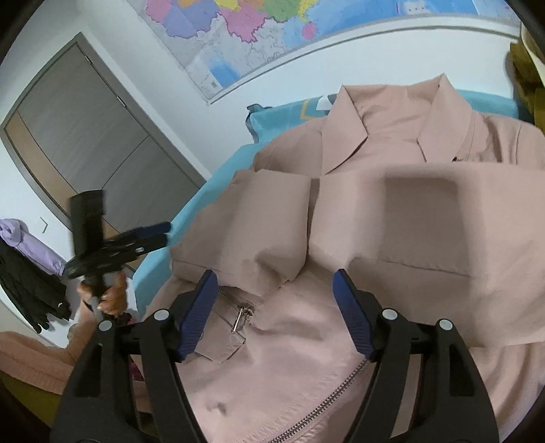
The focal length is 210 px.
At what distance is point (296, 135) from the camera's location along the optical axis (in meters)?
0.293

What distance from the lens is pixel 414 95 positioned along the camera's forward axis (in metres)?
0.199

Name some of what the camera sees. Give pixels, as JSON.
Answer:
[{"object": "dusty-pink zip jacket", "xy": [374, 211]}, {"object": "wall map", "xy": [306, 30]}, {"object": "grey door", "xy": [85, 136]}]

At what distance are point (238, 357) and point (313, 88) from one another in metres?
0.427

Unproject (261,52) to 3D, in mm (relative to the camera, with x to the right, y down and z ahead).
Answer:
(-25, -349, 316)

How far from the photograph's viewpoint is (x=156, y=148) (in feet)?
3.620

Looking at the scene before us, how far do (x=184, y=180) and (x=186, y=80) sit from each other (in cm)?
82.2

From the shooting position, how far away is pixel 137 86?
79.9cm

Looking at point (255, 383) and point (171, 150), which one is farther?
point (171, 150)

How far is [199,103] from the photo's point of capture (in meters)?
0.638

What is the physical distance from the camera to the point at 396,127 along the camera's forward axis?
0.667 feet

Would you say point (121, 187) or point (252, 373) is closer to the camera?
point (252, 373)

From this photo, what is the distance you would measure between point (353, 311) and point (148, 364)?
0.277ft

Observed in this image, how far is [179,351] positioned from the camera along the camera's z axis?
0.199ft

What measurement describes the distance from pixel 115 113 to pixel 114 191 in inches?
18.79

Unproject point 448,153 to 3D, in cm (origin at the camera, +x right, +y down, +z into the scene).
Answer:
(15.8, -6.6, 13.3)

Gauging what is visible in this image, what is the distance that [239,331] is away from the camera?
0.578 ft

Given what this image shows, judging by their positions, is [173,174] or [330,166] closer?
[330,166]
